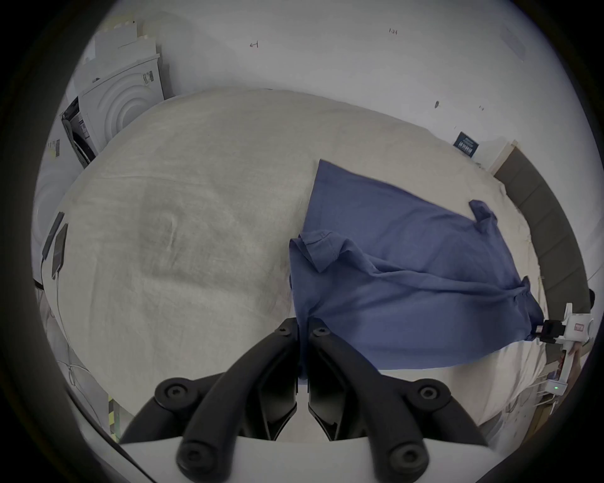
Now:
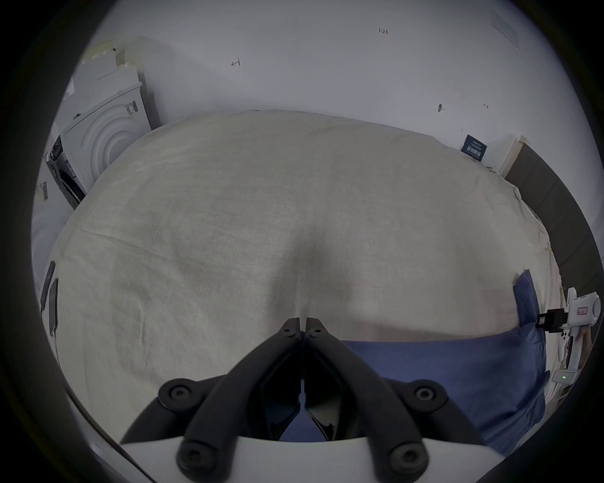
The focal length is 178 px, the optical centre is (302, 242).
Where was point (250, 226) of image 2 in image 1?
[273, 167]
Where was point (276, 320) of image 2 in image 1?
[292, 224]
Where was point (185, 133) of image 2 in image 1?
[204, 102]
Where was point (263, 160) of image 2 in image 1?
[280, 127]
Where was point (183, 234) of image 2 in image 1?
[217, 170]
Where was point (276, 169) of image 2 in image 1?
[291, 134]
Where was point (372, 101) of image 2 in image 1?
[375, 92]
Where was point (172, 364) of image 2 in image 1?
[200, 260]
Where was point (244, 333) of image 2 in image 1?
[267, 232]
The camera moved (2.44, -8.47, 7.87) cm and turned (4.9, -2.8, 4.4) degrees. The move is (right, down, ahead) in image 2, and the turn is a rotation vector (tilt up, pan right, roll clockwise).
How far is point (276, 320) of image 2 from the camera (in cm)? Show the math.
Same point in image 1: (292, 224)
Lens distortion: too large to triangulate
Depth by eye: about 17.2 cm
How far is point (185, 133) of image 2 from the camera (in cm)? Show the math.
Same point in image 1: (204, 102)
Lens distortion: too large to triangulate
Depth by eye: about 48.5 cm
